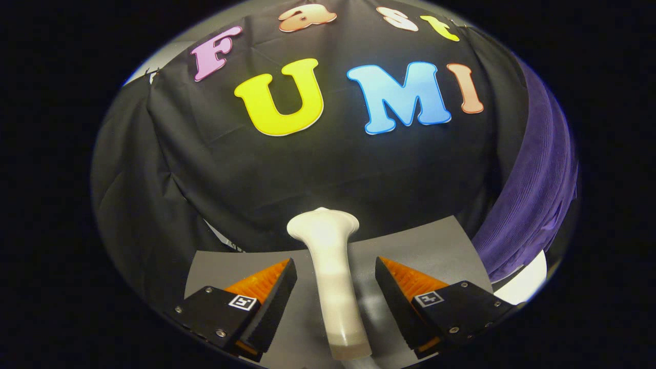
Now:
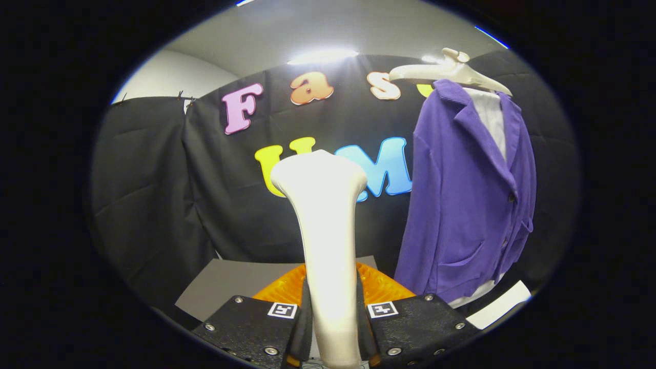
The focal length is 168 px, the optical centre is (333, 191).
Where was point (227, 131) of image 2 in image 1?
[197, 78]
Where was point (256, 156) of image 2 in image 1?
[236, 92]
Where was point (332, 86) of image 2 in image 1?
[334, 12]
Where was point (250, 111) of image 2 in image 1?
[225, 51]
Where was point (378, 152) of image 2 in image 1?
[405, 75]
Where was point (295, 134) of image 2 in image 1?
[288, 58]
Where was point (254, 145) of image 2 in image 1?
[233, 82]
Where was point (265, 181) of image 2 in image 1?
[251, 119]
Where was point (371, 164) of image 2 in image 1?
[397, 86]
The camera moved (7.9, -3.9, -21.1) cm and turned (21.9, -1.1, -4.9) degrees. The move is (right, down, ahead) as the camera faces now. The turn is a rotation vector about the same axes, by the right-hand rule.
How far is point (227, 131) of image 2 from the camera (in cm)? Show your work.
In image 1: (197, 78)
Lens distortion: too large to triangulate
Estimated depth ~ 71.5 cm
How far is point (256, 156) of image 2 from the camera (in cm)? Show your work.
In image 1: (236, 92)
Lens distortion: too large to triangulate
Estimated depth ~ 75.8 cm
